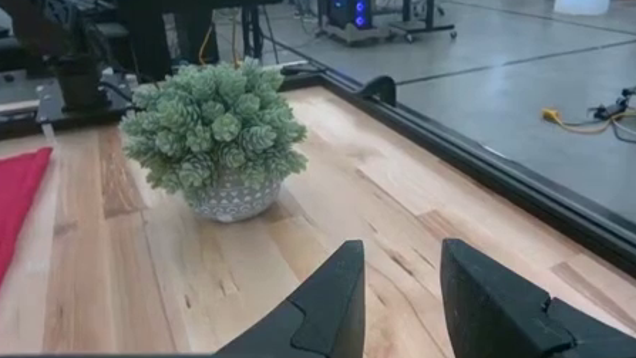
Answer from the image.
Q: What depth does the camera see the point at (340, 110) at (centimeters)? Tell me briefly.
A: Its depth is about 69.8 cm.
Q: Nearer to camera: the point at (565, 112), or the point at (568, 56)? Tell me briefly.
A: That's the point at (565, 112).
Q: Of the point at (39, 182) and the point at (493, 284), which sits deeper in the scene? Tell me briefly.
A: That would be the point at (39, 182).
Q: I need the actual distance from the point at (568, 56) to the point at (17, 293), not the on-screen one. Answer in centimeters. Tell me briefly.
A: About 432.2 cm, straight-line.
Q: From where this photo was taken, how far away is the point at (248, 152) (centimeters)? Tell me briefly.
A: Its depth is about 37.6 cm.
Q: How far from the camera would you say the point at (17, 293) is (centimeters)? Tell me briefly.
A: Looks like 37.0 cm.
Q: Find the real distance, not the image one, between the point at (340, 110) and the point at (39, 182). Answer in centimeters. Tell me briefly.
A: 39.4 cm
